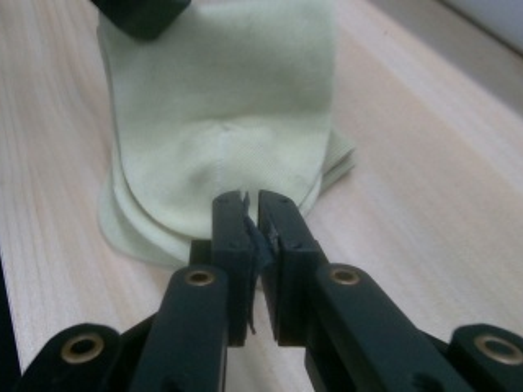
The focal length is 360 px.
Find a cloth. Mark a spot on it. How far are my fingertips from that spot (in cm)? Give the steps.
Where the fingertips would meet: at (244, 216), depth ~ 11.2 cm
Cloth: at (223, 89), depth ~ 10.5 cm
Ahead = object depth - fingertip depth = 10.5 - 11.2 = -0.7 cm
Right of the fingertips ~ -0.7 cm
Down from the fingertips ~ -3.8 cm
Straight-line distance = sqrt(ahead**2 + right**2 + down**2) = sqrt((-0.7)**2 + (-0.7)**2 + (-3.8)**2) = 3.9 cm
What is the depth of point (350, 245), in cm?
13.1
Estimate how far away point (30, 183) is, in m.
0.15
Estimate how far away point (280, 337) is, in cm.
7.5
